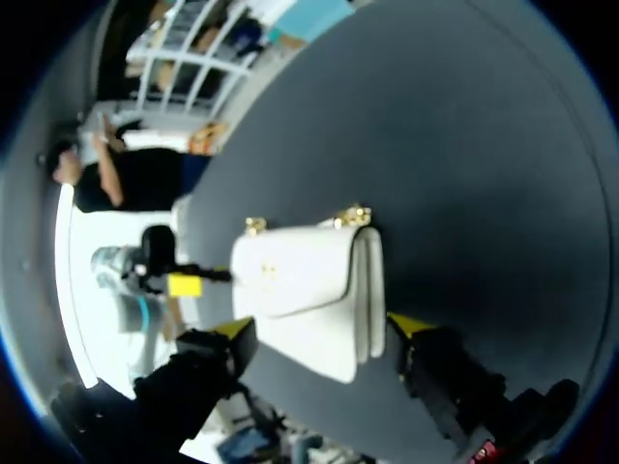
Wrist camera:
1. Are the camera and the bag at (309, 289) separated by more than 33 cm?
A: Yes B: No
B
2. Please tell me the depth of the surface at (241, 73) as seen from the camera.
A: 191.4 cm B: 356.0 cm C: 662.3 cm D: 102.9 cm
A
3. How far is the surface at (316, 160) from me, looking through this camera?
A: 166.6 cm B: 23.4 cm C: 86.5 cm D: 45.0 cm
B
